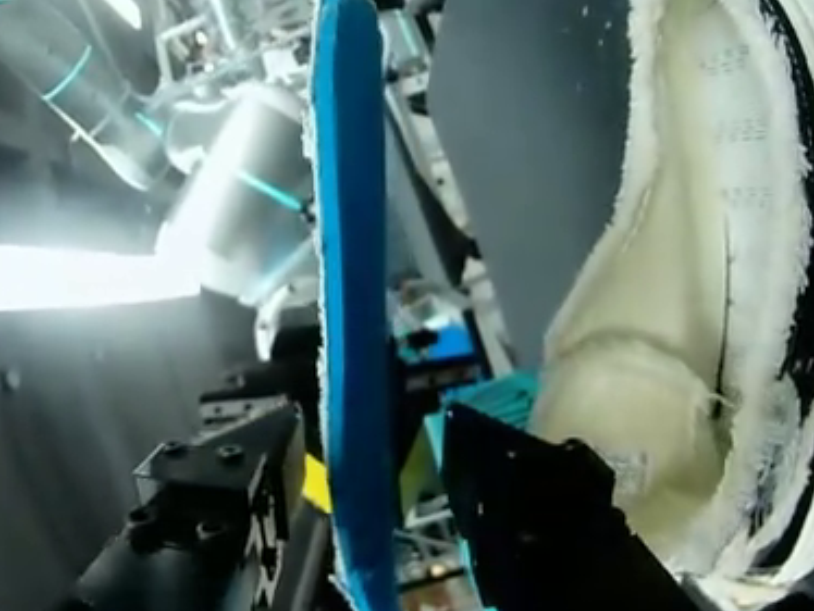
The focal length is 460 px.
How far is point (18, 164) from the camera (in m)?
2.267
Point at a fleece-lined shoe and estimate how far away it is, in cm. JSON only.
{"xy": [730, 279], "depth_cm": 14.4}
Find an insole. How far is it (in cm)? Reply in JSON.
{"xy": [349, 259], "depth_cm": 7.2}
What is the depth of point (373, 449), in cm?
7.7
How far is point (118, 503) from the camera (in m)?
2.466
